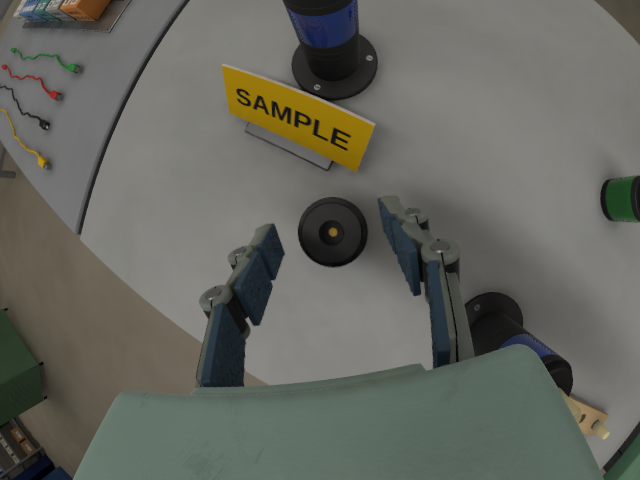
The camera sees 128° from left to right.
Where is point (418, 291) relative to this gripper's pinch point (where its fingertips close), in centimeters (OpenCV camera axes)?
(3.8, 2.3, -5.0)

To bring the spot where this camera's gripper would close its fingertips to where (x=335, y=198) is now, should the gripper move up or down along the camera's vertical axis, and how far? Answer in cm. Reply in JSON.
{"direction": "up", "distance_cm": 2.9}

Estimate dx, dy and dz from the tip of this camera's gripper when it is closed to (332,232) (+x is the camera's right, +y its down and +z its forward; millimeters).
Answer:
(4, -5, 35)

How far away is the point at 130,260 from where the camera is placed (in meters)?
0.30

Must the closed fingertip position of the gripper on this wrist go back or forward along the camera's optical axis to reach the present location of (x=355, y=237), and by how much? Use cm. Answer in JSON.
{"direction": "forward", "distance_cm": 2.1}

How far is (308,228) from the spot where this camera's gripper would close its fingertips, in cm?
3.0

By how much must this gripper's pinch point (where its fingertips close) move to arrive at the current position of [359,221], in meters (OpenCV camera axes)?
(0.021, -0.012, 0.021)

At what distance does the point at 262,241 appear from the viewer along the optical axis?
0.16m

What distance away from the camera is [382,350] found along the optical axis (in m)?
0.26

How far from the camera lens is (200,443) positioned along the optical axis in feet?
0.12

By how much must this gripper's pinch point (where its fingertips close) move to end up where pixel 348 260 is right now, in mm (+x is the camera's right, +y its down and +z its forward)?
(15, 14, 30)

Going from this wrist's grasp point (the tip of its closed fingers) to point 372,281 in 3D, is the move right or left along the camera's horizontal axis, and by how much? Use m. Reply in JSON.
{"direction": "right", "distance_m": 0.043}

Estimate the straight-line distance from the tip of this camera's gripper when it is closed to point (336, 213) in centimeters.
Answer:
2.9

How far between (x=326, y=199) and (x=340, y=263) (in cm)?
4.6

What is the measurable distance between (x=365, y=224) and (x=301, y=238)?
0.152 ft

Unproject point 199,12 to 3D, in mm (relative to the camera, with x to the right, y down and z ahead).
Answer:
(-152, -288, 259)

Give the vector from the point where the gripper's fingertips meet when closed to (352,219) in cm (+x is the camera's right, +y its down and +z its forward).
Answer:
(1.6, -1.4, 2.1)

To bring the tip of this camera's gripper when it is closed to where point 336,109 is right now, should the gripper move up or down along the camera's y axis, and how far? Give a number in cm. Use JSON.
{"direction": "up", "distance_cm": 9.5}

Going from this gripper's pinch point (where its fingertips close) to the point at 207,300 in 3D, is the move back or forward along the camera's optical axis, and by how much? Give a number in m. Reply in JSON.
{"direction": "back", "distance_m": 0.054}
